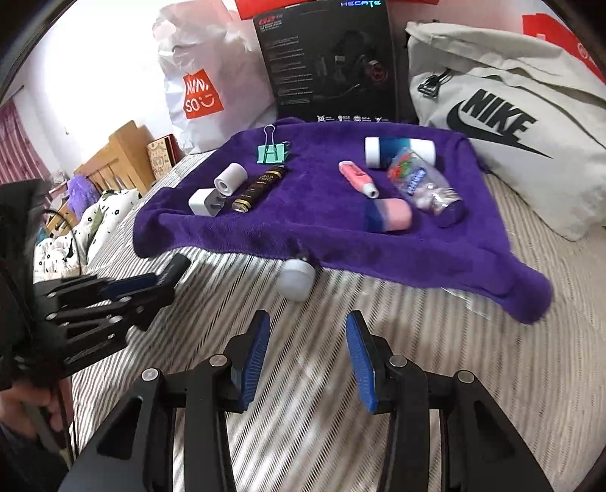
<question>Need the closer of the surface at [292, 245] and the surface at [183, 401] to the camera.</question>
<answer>Pretty sure it's the surface at [183, 401].</answer>
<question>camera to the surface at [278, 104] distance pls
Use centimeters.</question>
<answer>Maybe 34.5 centimeters.</answer>
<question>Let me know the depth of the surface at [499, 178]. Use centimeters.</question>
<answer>Close to 20.2 centimeters.</answer>
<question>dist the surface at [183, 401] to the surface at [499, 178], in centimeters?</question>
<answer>Around 34.7 centimeters.</answer>
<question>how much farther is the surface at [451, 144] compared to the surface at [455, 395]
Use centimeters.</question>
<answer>That's about 15.2 centimeters.</answer>
